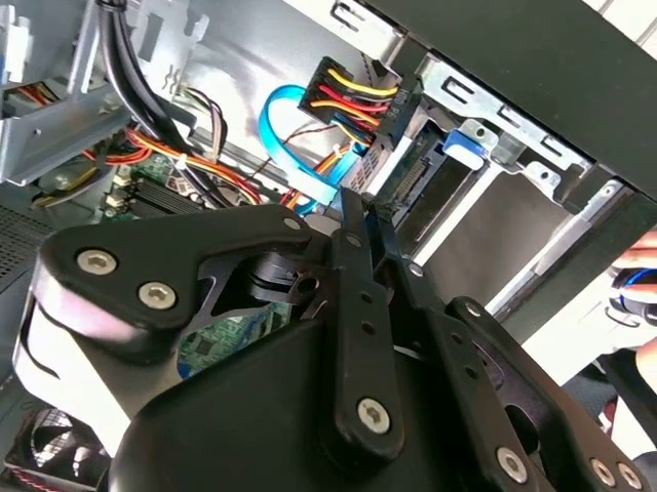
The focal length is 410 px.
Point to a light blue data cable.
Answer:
[303, 168]

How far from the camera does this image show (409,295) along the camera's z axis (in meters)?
0.114

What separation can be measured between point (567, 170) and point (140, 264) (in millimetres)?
172

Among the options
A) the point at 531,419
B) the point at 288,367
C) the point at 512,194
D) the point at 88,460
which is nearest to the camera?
the point at 288,367

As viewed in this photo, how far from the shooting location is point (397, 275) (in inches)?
4.86

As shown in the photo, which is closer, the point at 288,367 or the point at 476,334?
the point at 288,367

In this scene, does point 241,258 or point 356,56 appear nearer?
point 241,258

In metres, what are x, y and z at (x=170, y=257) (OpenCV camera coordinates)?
(-0.031, 0.003, 0.079)

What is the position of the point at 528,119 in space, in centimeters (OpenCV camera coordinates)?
(7.6, -4.7, 15.3)

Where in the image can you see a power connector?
[395, 115]

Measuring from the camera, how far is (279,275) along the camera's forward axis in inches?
4.32

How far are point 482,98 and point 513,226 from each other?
115 mm

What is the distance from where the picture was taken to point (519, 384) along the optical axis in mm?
100

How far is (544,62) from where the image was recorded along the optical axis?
13.9 cm

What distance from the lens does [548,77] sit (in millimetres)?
142

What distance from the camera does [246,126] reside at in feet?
1.072

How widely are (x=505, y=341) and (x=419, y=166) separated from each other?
0.095 meters

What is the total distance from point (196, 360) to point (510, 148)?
1.249 feet

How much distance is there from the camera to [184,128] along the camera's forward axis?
31.6cm
